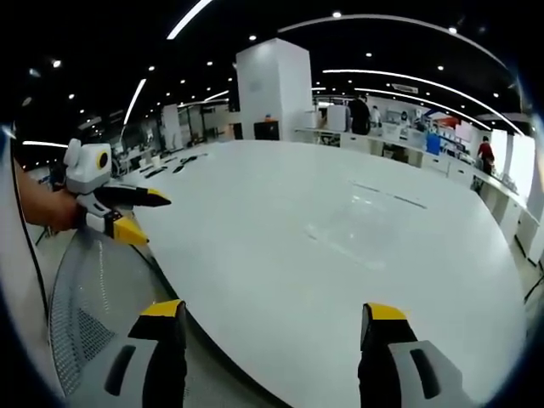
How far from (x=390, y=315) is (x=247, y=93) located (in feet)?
12.39

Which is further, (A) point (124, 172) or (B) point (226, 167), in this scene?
(A) point (124, 172)

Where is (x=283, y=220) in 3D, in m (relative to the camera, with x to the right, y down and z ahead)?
(0.024, 0.002, 0.392)

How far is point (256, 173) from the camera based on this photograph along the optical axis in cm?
68.0

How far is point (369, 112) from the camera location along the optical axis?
2095 millimetres

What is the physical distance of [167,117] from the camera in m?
4.55

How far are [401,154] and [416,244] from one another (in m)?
4.71

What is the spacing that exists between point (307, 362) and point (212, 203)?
443mm

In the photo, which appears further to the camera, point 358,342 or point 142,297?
point 142,297

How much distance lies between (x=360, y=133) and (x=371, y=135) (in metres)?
0.15

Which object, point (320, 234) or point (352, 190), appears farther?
point (352, 190)

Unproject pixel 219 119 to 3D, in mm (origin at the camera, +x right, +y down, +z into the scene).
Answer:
(-1863, -3551, 5467)

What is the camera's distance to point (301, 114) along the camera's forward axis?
2.88 metres

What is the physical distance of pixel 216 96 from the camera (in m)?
5.07

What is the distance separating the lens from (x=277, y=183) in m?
0.58

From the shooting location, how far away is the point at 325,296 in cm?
22.6

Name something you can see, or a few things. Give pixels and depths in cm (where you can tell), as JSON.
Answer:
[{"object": "grey mesh chair", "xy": [89, 297]}, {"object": "table", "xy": [255, 280], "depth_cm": 25.9}]

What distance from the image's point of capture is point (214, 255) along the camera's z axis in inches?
12.17
